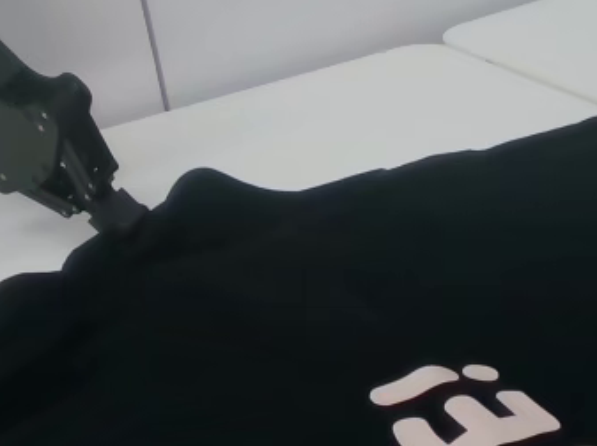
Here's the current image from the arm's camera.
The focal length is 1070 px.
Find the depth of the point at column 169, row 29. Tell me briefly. Approximately 0.745 metres.
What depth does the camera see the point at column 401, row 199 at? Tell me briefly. Maybe 0.547 metres.
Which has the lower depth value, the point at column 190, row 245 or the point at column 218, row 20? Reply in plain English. The point at column 190, row 245, by the look of it.
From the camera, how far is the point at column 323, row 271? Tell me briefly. Estimated at 0.490 metres.
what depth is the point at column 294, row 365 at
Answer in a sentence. I'd say 0.425 metres.
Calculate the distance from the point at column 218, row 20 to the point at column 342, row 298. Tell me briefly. ~0.347 metres
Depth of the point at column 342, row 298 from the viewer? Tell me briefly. Estimated at 0.467 metres.
